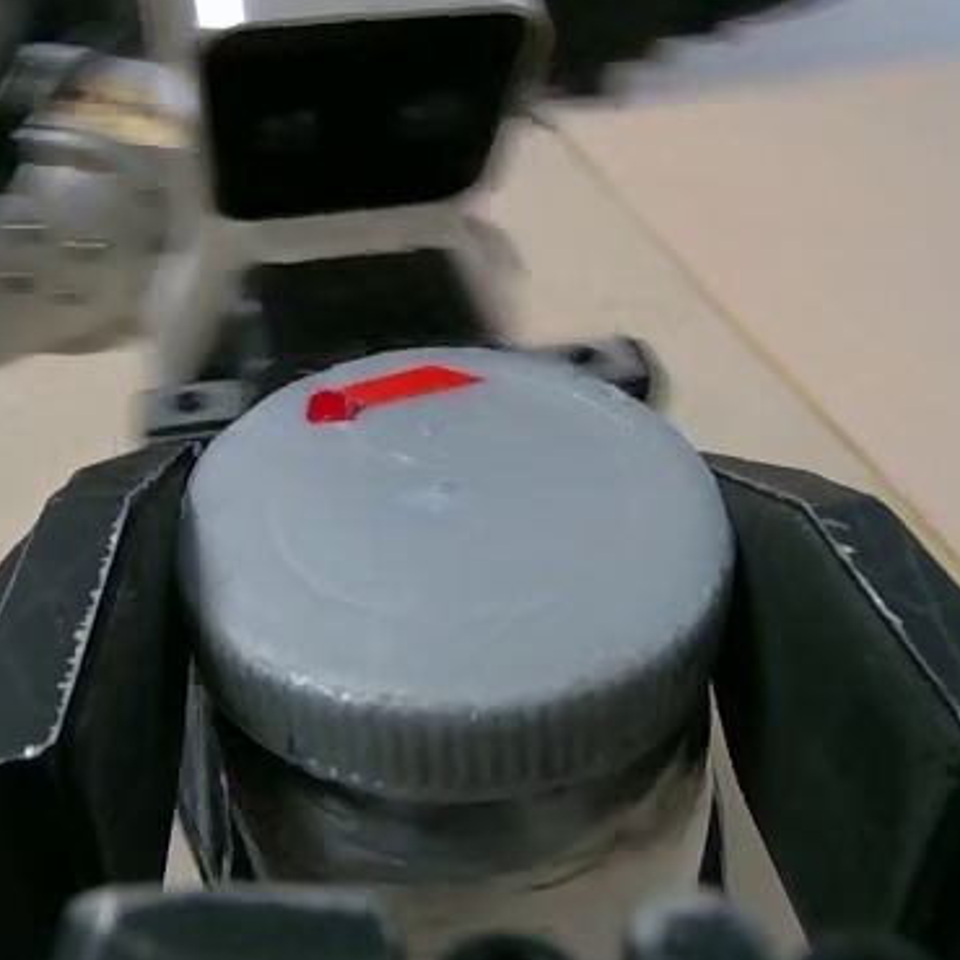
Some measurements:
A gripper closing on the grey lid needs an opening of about 4.2 cm.
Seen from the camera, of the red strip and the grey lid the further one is the red strip.
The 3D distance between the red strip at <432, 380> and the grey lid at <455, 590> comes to 3.2 cm.
